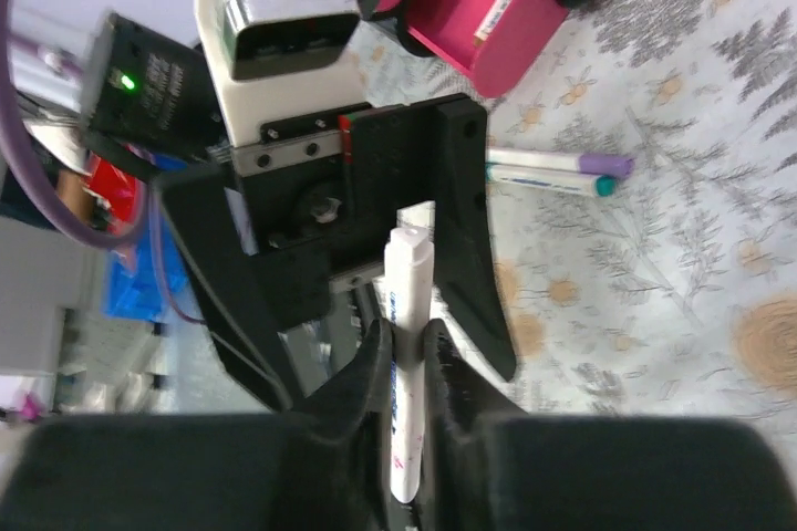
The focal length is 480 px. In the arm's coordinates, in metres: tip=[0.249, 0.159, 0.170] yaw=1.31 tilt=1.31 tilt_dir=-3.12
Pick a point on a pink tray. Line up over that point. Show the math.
Pink tray: at (442, 21)
Going straight down, the gripper lands at: (636, 370)
Offset right in the image ≈ -0.114 m
Offset up in the image ≈ 0.309 m
Image right, in the arm's axes = (cos(yaw), sin(yaw)) = (cos(1.31), sin(1.31)) = (0.258, 0.966)
Image up, in the arm's axes = (-sin(yaw), cos(yaw)) = (-0.966, 0.258)
Move = offset right × image right + offset up × image up = -0.114 × (0.258, 0.966) + 0.309 × (-0.966, 0.258) = (-0.328, -0.030) m
Target = tip + move = (0.249, 0.159) + (-0.328, -0.030) = (-0.079, 0.129) m
Length of the move = √((-0.328)² + (-0.030)²) = 0.329 m
Lined up before the move (within 0.02 m)? 0.329 ≥ 0.02, so no
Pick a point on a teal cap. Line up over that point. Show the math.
Teal cap: at (606, 185)
Going straight down, the gripper lands at: (636, 370)
Offset right in the image ≈ 0.002 m
Offset up in the image ≈ 0.107 m
Image right, in the arm's axes = (cos(yaw), sin(yaw)) = (cos(1.31), sin(1.31)) = (0.258, 0.966)
Image up, in the arm's axes = (-sin(yaw), cos(yaw)) = (-0.966, 0.258)
Move = offset right × image right + offset up × image up = 0.002 × (0.258, 0.966) + 0.107 × (-0.966, 0.258) = (-0.103, 0.030) m
Target = tip + move = (0.249, 0.159) + (-0.103, 0.030) = (0.146, 0.189) m
Length of the move = √((-0.103)² + 0.030²) = 0.107 m
Lined up before the move (within 0.02 m)? 0.107 ≥ 0.02, so no
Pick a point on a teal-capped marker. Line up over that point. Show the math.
Teal-capped marker: at (550, 179)
Going straight down, the gripper lands at: (636, 370)
Offset right in the image ≈ -0.033 m
Offset up in the image ≈ 0.125 m
Image right, in the arm's axes = (cos(yaw), sin(yaw)) = (cos(1.31), sin(1.31)) = (0.258, 0.966)
Image up, in the arm's axes = (-sin(yaw), cos(yaw)) = (-0.966, 0.258)
Move = offset right × image right + offset up × image up = -0.033 × (0.258, 0.966) + 0.125 × (-0.966, 0.258) = (-0.129, 0.000) m
Target = tip + move = (0.249, 0.159) + (-0.129, 0.000) = (0.120, 0.159) m
Length of the move = √((-0.129)² + 0.000²) = 0.129 m
Lined up before the move (within 0.02 m)? 0.129 ≥ 0.02, so no
